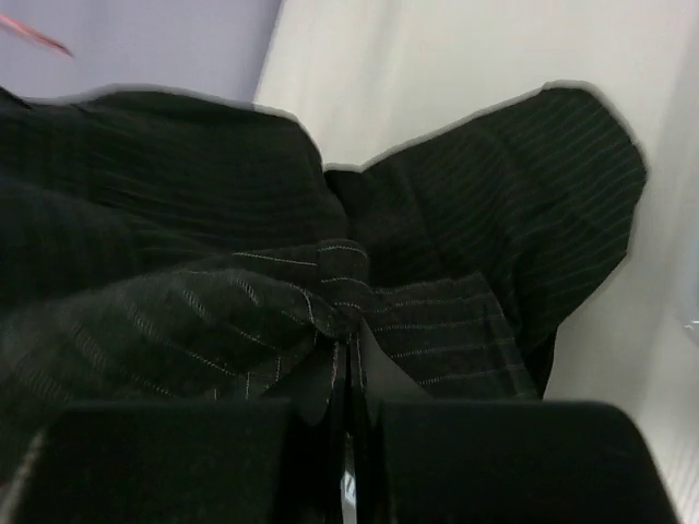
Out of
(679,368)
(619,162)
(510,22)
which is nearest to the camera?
(679,368)

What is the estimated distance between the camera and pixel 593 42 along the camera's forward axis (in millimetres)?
403

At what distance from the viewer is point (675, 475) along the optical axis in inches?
11.87

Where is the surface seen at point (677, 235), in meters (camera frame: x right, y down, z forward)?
(0.252, -0.024, 0.328)

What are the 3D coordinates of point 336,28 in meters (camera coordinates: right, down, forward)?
(-0.028, -0.394, 0.704)

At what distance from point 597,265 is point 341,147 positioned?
1.349 ft

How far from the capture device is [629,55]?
0.38 metres

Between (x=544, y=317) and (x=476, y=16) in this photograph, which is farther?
(x=476, y=16)

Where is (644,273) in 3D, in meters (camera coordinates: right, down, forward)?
(0.233, 0.005, 0.339)

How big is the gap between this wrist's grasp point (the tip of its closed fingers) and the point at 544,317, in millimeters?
225

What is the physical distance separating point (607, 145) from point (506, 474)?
403 millimetres

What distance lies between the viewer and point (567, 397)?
14.16 inches

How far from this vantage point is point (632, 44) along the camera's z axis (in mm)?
378

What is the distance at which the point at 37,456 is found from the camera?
3.2 cm

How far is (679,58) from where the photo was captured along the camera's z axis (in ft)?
1.15

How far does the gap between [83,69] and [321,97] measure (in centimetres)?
38.8

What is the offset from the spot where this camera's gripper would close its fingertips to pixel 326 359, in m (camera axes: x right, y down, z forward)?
(-0.005, 0.003, -0.048)

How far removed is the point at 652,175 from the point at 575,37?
0.17 m

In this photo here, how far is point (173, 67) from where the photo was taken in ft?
2.54

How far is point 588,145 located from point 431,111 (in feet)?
0.70

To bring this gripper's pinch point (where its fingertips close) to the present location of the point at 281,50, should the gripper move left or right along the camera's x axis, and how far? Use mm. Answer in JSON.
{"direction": "left", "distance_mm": 139}

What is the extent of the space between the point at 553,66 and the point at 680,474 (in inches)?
14.67

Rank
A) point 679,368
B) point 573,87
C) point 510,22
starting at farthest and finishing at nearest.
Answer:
point 510,22 > point 573,87 > point 679,368

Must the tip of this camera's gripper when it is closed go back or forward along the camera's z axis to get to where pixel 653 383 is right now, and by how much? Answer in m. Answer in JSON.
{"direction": "forward", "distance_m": 0.172}

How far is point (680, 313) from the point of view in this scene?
318mm

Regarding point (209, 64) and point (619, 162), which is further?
point (209, 64)
